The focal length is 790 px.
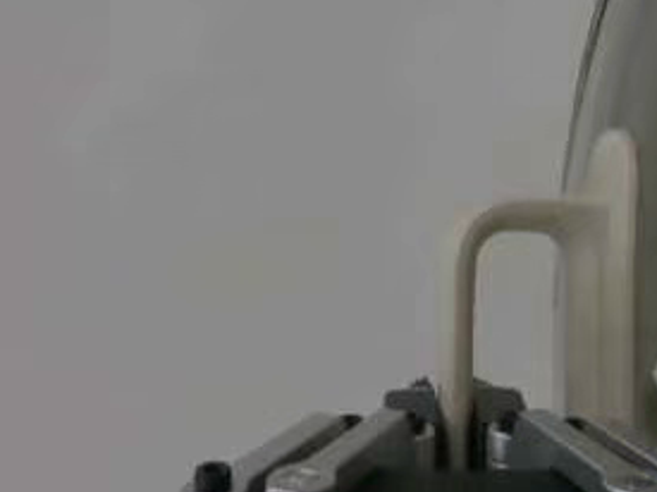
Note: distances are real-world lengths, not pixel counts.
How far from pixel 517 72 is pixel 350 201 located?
0.451 feet

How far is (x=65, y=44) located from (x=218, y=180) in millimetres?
125

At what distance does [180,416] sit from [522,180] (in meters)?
0.268

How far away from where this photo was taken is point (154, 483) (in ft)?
1.720

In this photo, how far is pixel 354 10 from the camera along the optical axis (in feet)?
1.617

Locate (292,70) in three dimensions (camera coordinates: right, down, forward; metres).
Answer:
(-0.022, -0.112, 0.503)

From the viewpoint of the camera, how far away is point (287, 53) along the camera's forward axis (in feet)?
1.640

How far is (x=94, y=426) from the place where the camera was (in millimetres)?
523

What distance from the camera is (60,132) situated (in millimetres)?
506

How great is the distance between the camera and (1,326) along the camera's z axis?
515mm

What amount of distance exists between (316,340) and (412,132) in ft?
0.486

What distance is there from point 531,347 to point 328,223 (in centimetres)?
15.7

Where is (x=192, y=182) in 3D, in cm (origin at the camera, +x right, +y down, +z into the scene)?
(-8.5, -4.1, 51.3)

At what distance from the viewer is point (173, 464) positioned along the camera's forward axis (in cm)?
52.3

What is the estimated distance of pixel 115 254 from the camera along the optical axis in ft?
1.687

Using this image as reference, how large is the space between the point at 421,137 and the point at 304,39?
9.7 cm

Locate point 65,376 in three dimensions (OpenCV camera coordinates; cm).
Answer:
(-16.3, 8.1, 52.0)

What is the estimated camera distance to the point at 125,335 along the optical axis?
1.704 ft
